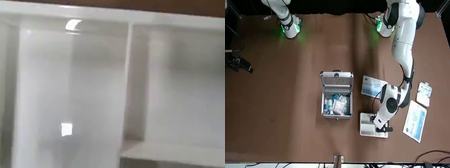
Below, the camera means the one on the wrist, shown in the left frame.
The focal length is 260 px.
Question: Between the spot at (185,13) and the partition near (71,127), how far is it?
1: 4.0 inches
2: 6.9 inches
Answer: 1

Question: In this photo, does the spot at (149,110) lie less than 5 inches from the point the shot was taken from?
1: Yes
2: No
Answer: 2

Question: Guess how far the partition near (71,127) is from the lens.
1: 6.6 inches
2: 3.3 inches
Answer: 1

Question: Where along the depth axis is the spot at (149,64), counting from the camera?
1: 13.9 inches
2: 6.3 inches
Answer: 2

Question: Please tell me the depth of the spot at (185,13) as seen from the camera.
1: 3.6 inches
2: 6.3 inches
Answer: 2

